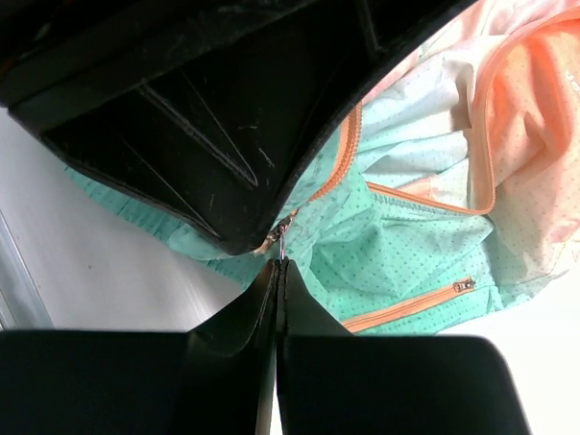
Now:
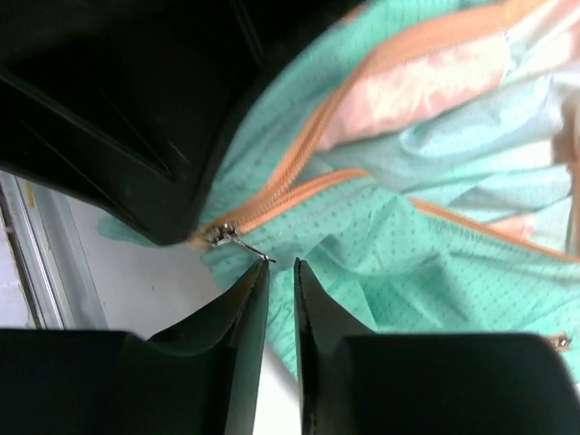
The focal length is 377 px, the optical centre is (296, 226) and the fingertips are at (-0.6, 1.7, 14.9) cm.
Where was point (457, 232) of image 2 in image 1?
[388, 202]
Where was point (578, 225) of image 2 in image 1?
[475, 182]
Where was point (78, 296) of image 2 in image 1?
[10, 282]
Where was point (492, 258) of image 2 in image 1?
[409, 220]
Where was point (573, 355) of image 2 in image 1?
[477, 295]
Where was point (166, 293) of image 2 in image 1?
[103, 270]
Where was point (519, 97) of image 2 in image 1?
[418, 74]
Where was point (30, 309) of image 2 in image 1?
out of view
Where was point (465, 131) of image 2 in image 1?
[375, 105]
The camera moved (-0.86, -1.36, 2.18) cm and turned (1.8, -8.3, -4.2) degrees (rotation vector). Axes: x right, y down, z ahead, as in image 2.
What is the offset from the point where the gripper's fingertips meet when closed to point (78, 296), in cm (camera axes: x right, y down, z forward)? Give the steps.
In image 1: (10, 282)
Lens distortion: small
With the camera's turn undone = (10, 282) rotated by (-1.8, 8.3, 4.2) degrees = (84, 271)
Parallax in y = 271 - 296 = -25 px
Pixels from centre = 271 - 226 = 45 px
Depth = (focal length · move down - pixels from centre · move ahead) / parallax = (377 · (-1.36) - 45 · 2.18) / (-25) = (-512.72 - 98.1) / (-25) = -610.82 / (-25) = 24.4 cm
Right of the camera ≈ -14.3 cm
Down from the camera ≈ 4.6 cm
From the fingertips = (right, down, depth) - fingertips = (-14.3, 4.6, 24.4) - (-0.6, 1.7, 14.9) = (-13.7, 2.9, 9.5) cm
Between the fingers? no
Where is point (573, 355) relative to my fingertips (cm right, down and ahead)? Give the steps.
In image 1: (477, 295)
Lens distortion: small, but the shift is too small to rely on once the turn is undone
Depth ≈ 28.4 cm
Right of the camera ≈ 21.2 cm
Down from the camera ≈ 9.9 cm
From the fingertips = (right, down, depth) - fingertips = (21.2, 9.9, 28.4) - (-0.6, 1.7, 14.9) = (21.8, 8.2, 13.5) cm
Between the fingers? no
